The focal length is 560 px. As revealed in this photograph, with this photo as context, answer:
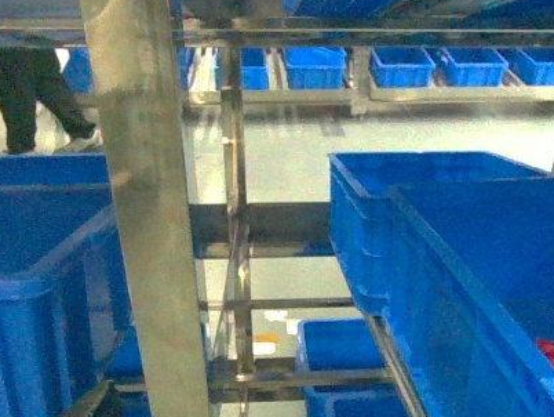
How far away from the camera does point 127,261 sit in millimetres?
304

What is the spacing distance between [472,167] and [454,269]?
713 millimetres

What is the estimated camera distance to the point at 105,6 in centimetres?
24.9

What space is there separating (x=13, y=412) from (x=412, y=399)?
1.199 ft

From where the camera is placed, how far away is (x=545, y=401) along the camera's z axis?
27.7 centimetres

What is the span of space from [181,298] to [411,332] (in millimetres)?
333

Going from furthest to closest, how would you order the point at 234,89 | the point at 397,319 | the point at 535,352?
the point at 234,89
the point at 397,319
the point at 535,352

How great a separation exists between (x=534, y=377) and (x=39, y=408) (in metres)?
0.37

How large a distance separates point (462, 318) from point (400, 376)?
0.708ft

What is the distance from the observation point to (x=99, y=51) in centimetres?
25.8

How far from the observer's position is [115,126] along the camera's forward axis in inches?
10.79

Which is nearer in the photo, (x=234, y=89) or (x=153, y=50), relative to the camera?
(x=153, y=50)

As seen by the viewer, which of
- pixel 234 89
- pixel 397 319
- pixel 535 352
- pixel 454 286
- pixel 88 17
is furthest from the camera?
pixel 234 89

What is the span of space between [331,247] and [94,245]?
604mm

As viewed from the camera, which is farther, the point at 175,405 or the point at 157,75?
the point at 175,405

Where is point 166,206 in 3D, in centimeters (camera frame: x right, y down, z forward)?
(-5.6, 0.0, 29.0)

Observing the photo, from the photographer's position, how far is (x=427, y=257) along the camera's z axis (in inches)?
19.53

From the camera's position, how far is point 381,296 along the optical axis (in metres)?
0.69

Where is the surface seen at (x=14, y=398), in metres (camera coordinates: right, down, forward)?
(-0.204, 0.148, 0.431)

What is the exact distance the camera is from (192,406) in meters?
0.34

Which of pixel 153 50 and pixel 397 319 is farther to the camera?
pixel 397 319

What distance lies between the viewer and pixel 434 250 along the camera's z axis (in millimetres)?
472

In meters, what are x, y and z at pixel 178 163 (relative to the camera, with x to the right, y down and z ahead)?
(-0.048, -0.021, 0.281)
